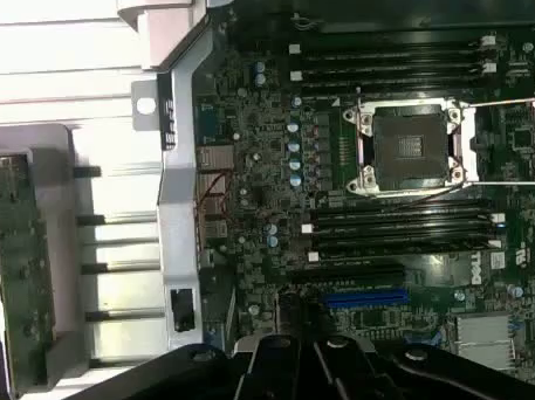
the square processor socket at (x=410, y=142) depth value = 0.360 metres
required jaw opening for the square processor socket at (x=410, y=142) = 0.058 metres
